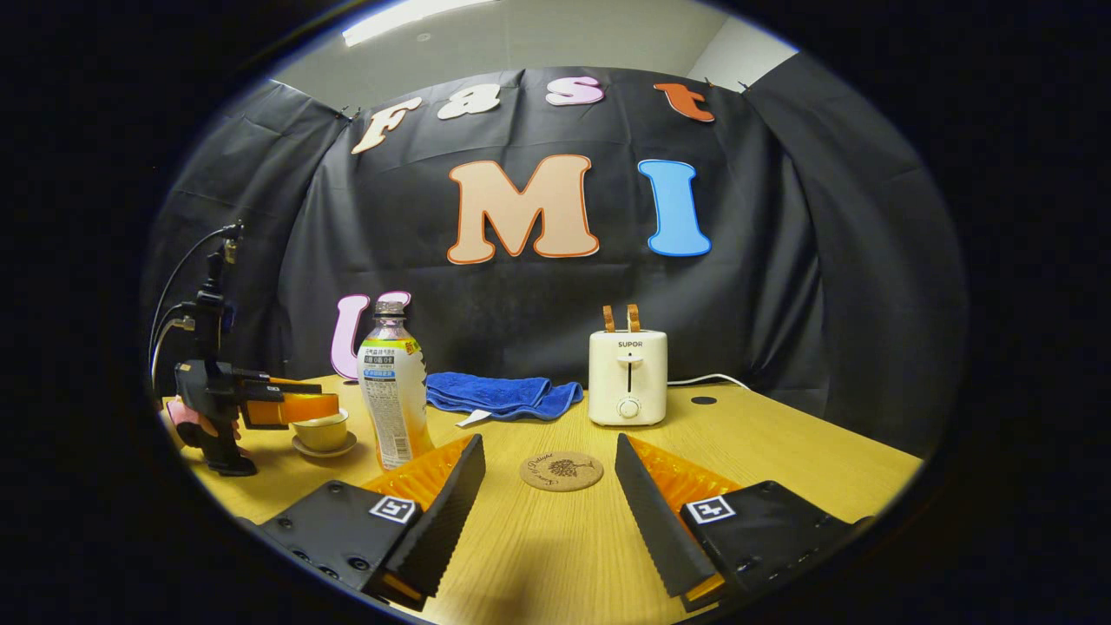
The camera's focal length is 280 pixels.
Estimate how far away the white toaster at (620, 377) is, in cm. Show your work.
Actual size ≈ 14.0 cm
Opposite edges: (588, 377), (667, 377)
Size in pixels = 667 − 588 = 79 px
Depth = focal length × actual size / size in pixels = 280 × 14.0 / 79 = 49.6 cm
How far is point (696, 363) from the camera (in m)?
0.758
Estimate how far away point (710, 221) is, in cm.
72.3
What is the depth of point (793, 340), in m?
0.685
